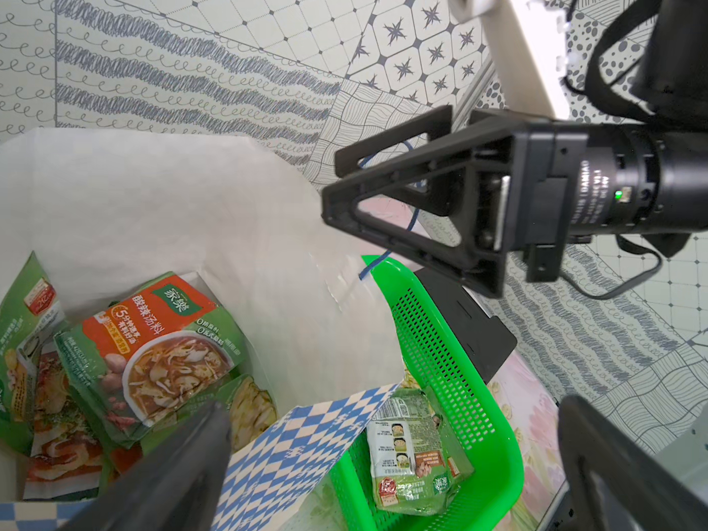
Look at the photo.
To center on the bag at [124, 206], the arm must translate left.
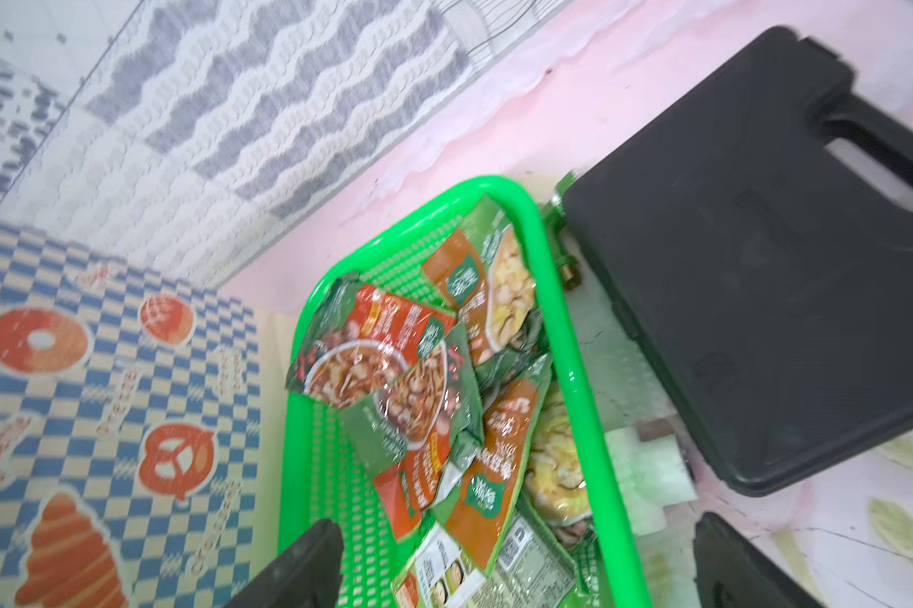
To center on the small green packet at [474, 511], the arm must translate left.
